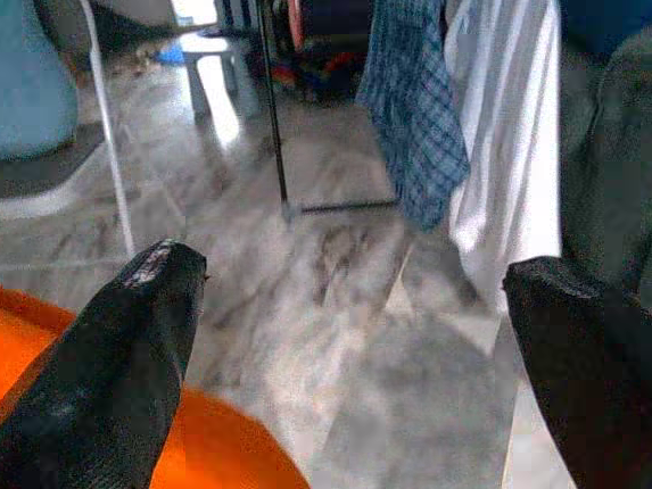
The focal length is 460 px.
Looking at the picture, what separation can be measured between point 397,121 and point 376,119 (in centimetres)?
6.0

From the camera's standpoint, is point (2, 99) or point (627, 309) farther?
point (2, 99)

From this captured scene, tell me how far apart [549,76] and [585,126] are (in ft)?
1.172

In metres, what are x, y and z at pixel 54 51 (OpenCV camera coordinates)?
(-0.560, -0.397, 0.936)

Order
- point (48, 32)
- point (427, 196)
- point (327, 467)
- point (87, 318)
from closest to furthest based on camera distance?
point (87, 318) → point (427, 196) → point (327, 467) → point (48, 32)

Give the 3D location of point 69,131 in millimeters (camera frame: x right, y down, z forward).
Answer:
(-544, -240, 966)

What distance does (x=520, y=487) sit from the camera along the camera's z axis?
2.423ft

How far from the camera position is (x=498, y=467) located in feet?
2.502

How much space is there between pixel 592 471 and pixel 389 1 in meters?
0.653

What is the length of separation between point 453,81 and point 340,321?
57.6 centimetres

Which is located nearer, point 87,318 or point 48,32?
point 87,318

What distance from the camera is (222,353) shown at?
3.283ft

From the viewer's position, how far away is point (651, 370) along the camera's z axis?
0.208 feet

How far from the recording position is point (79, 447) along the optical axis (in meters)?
0.056

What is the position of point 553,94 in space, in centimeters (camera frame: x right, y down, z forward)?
(28.5, -18.7, 58.7)

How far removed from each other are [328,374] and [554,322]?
88.4cm

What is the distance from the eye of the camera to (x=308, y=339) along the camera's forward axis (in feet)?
3.289

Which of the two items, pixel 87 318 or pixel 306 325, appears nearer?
pixel 87 318

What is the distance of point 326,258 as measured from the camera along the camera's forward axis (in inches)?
47.04

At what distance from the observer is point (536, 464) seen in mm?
761

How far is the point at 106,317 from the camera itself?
6.7cm

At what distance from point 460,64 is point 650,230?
0.433 m

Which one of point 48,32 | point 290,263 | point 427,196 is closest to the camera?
point 427,196
